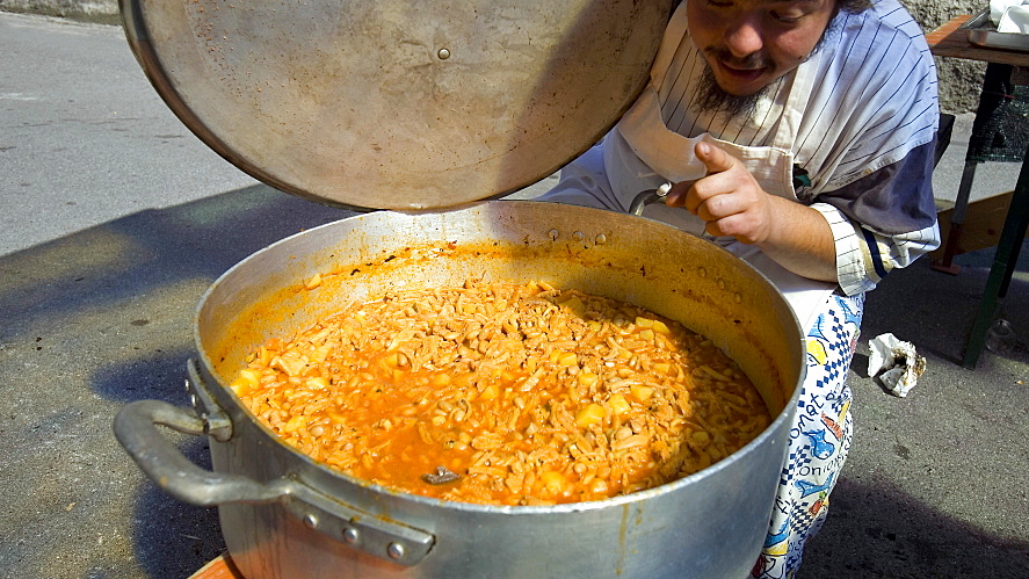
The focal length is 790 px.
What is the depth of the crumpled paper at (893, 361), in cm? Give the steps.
Edges: (868, 342), (917, 383)
Actual size ≈ 25.3 cm
Size in the image = √((917 − 868)² + (383 − 342)²) = 64 px
Depth = focal length × actual size ÷ size in the image = 790 × 25.3 ÷ 64 = 312.3 cm
